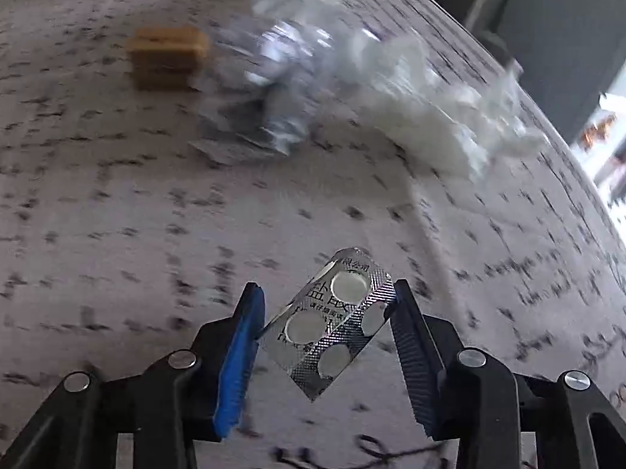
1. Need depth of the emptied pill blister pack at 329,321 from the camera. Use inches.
I'd estimate 4 in.
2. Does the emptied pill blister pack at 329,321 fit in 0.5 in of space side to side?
no
